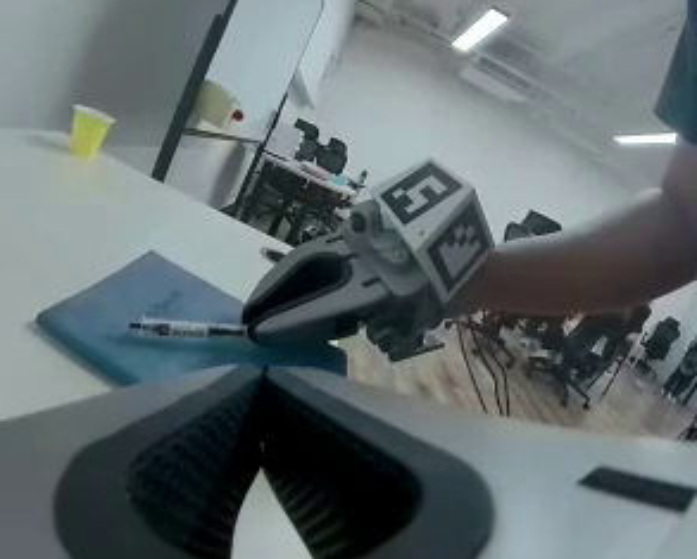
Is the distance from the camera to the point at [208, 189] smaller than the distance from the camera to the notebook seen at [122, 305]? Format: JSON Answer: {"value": false}
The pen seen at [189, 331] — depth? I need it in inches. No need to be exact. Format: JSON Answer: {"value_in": 10}
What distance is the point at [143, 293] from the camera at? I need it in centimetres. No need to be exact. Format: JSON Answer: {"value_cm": 26}
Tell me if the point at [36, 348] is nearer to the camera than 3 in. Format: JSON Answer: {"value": false}
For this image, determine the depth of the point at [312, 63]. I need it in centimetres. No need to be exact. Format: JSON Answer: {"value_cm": 328}
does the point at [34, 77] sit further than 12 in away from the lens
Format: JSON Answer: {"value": true}
